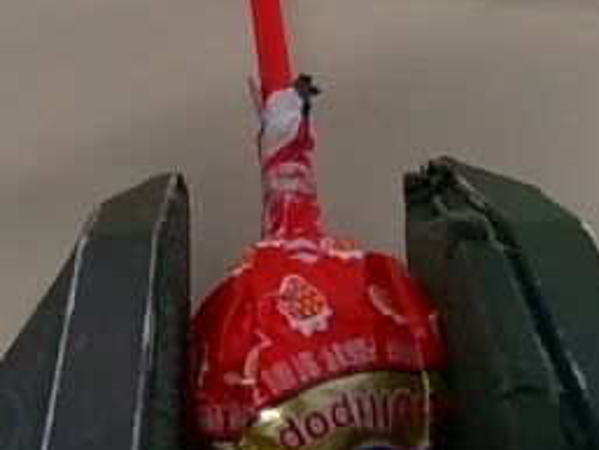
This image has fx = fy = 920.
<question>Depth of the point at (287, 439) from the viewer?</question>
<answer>76 mm</answer>
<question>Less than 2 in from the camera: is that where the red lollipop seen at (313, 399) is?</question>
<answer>nope</answer>
